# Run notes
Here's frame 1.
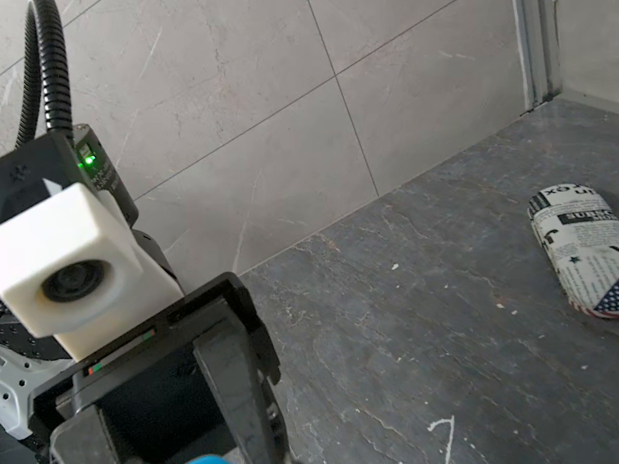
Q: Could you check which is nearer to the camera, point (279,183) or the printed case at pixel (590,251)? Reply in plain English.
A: Checking point (279,183) against the printed case at pixel (590,251), the one with less depth is the printed case at pixel (590,251).
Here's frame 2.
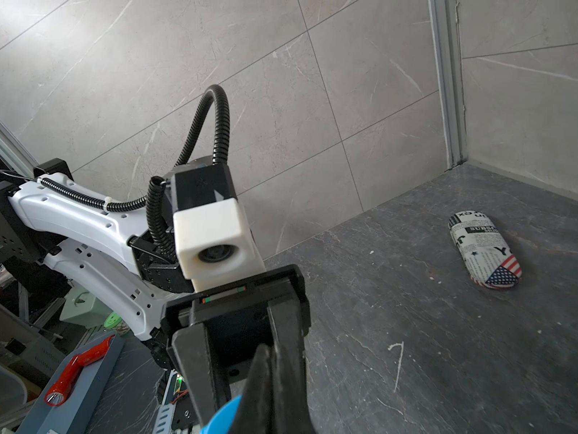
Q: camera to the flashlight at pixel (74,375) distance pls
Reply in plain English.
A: Relative to the camera, the flashlight at pixel (74,375) sits at a depth of 58.9 centimeters.
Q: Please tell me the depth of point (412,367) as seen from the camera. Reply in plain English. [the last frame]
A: Point (412,367) appears at a camera distance of 34.6 centimeters.
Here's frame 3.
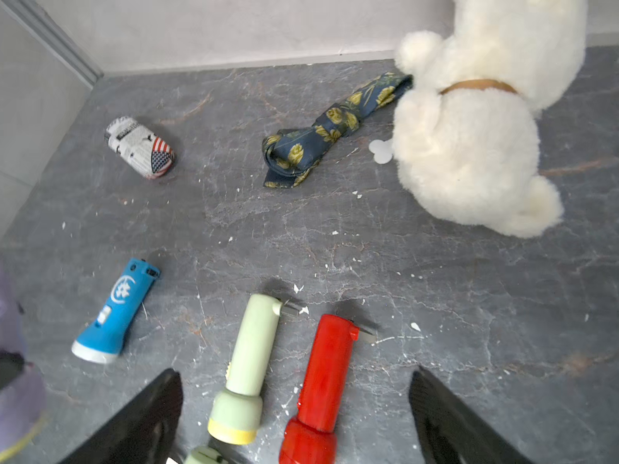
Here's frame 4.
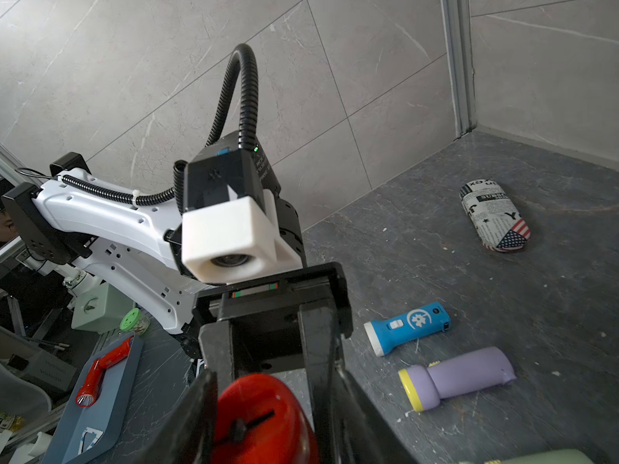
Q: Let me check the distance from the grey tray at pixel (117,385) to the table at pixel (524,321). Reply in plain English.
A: Between the grey tray at pixel (117,385) and the table at pixel (524,321), the distance is 76.3 centimeters.
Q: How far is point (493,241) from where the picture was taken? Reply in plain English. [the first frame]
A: The range from the camera to point (493,241) is 53.6 centimeters.
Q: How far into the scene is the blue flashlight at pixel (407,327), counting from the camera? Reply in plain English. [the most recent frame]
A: The distance from the camera to the blue flashlight at pixel (407,327) is 40.1 centimeters.
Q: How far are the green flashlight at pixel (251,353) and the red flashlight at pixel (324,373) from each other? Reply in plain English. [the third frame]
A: The green flashlight at pixel (251,353) and the red flashlight at pixel (324,373) are 7.2 centimeters apart.
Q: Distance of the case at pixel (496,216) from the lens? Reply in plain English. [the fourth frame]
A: The case at pixel (496,216) is at a depth of 46.0 centimeters.
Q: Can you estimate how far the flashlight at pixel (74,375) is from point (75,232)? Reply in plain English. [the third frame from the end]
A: As the crow flies, point (75,232) to the flashlight at pixel (74,375) is 56.1 centimeters.
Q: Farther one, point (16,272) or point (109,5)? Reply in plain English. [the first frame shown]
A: Of point (16,272) and point (109,5), the camera is farther from point (109,5).
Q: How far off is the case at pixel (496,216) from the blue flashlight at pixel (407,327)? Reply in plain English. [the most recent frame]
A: From the blue flashlight at pixel (407,327) to the case at pixel (496,216) it is 22.8 centimeters.
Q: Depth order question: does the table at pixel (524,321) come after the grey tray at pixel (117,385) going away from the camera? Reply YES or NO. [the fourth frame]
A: NO
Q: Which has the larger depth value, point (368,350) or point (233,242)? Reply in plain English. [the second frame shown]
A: Of point (368,350) and point (233,242), the one sitting further away is point (368,350).
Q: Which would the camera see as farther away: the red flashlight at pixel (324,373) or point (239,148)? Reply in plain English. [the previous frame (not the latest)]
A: Ranking the red flashlight at pixel (324,373) and point (239,148) by depth, the farther comes out as point (239,148).
